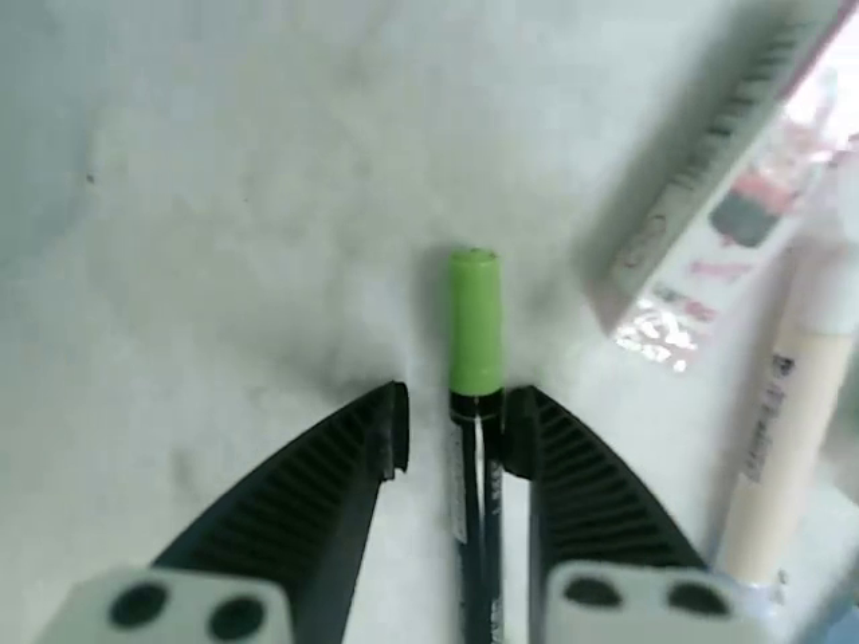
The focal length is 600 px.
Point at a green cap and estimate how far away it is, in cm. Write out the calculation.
Position in the image: (473, 321)
Opposite edges: (475, 248), (477, 396)
Span in the image = √((477 − 475)² + (396 − 248)²) = 148 px
Real span ≈ 3.2 cm
Depth = focal length × real span ÷ span in the image = 600 × 3.2 ÷ 148 = 13.0 cm
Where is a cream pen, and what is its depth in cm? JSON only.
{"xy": [779, 431], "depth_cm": 12.8}
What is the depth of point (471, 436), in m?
0.131
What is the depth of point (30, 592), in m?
0.157
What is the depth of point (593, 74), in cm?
10.8
